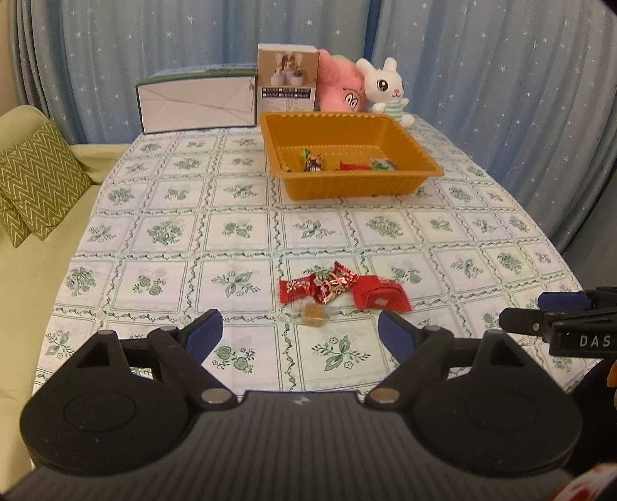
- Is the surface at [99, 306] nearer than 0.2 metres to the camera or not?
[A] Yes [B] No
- [B]
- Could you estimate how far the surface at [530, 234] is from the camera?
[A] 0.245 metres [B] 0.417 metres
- [B]
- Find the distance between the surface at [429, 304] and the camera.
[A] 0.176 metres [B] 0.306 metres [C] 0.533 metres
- [B]
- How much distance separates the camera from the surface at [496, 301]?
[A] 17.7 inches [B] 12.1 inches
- [B]
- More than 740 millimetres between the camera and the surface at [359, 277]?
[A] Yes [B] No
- [B]
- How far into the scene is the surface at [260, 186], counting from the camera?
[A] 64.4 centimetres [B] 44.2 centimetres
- [B]
